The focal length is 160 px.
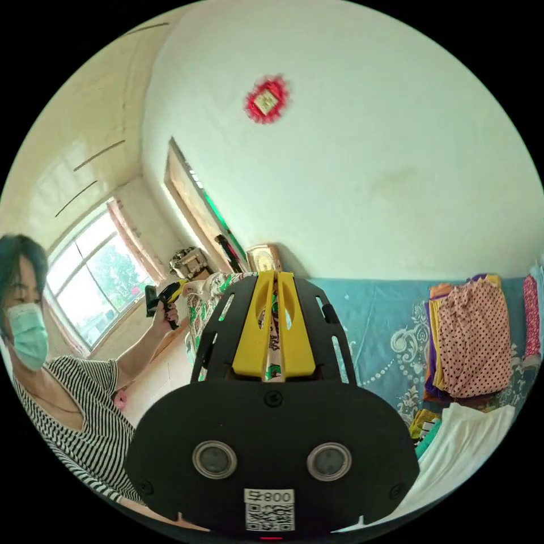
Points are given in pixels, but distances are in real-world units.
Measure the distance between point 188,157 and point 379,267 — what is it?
6.570 ft

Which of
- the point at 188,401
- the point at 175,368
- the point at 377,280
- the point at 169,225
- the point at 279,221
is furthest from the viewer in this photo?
the point at 169,225

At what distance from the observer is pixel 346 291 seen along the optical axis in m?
0.898

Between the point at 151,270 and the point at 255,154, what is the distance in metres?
3.418

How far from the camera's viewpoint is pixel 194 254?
8.891ft

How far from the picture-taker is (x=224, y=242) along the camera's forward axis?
1687 millimetres

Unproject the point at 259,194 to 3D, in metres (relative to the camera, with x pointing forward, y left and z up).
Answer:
(1.044, 0.087, 0.600)

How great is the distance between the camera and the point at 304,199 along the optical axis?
85.3cm

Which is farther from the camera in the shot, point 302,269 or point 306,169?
point 302,269

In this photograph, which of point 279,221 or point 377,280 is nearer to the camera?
point 377,280

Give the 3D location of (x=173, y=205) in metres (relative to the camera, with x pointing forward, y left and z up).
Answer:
(2.410, 1.789, 1.329)

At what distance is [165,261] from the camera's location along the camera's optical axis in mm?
3173

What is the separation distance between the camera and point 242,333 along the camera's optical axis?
0.239ft

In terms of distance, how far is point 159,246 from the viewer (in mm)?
3110

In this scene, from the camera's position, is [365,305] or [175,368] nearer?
[365,305]

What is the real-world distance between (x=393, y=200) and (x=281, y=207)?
68.1 centimetres

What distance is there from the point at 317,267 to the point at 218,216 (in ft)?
3.946

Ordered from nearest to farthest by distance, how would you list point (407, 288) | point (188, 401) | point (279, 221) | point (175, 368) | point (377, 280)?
point (188, 401) → point (407, 288) → point (377, 280) → point (279, 221) → point (175, 368)

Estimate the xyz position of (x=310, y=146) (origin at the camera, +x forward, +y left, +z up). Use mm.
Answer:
(609, -193, 645)

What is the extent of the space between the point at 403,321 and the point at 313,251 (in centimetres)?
70.6

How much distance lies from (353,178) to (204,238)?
2.461 meters

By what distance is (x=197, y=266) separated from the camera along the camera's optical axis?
273.5 centimetres

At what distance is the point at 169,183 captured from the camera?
6.921 feet
